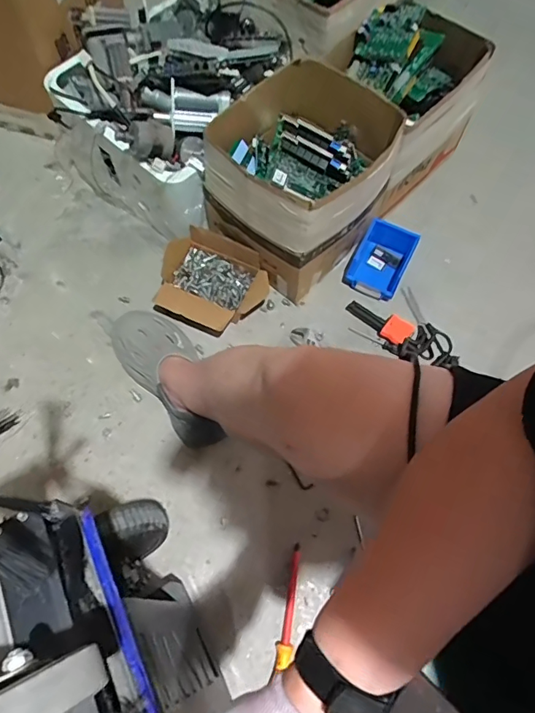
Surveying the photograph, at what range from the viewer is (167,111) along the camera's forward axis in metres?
0.85

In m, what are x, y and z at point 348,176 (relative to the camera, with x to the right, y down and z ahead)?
(0.142, -0.317, 0.852)

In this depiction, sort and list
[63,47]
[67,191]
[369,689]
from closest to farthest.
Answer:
[369,689] → [63,47] → [67,191]

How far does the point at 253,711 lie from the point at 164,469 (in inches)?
22.63

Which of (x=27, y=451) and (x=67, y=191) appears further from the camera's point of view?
(x=67, y=191)

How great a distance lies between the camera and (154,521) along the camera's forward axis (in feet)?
2.25

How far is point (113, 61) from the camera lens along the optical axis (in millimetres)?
844

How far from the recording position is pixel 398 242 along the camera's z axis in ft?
3.27

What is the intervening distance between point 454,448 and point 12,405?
83.2 cm

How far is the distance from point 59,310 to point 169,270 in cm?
23.8

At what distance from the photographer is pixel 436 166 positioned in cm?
112.0

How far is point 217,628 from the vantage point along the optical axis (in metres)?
0.76

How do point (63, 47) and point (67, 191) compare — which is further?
point (67, 191)

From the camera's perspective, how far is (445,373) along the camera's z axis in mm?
448

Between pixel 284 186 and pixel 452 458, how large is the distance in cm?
58.9

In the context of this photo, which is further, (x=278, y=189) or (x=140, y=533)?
(x=278, y=189)

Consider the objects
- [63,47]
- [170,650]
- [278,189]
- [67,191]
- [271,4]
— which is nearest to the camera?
[170,650]

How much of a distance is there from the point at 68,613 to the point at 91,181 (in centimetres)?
90.7

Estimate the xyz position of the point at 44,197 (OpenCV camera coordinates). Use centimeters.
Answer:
(-49.0, -35.0, 106.4)

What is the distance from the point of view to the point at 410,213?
1.05 meters

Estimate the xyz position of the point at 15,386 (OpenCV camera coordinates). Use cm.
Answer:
(-47.9, 5.8, 92.0)

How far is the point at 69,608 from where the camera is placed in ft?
1.35

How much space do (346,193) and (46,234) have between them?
0.66m
